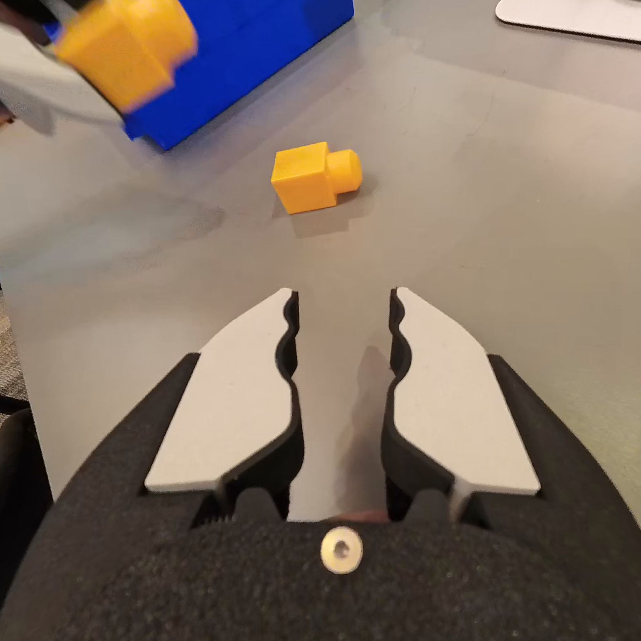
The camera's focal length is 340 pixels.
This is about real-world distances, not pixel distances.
The Euclidean distance from the spot at pixel (x=488, y=271) to the spot at pixel (x=288, y=119) measures 24.7 centimeters.
The real-world distance between the spot at pixel (x=232, y=433) and the spot at pixel (x=200, y=474) is approximately 1.0 centimeters.
The range from the camera to the spot at pixel (x=232, y=433) is 7.2 centimeters.
The spot at pixel (x=405, y=499) is at a depth of 14.6 centimeters.
Of the spot at pixel (x=557, y=96) and the spot at pixel (x=200, y=474), the camera is farther from the spot at pixel (x=557, y=96).
The estimated distance from the spot at pixel (x=557, y=96) to the spot at pixel (x=405, y=499) is 28.4 centimeters.
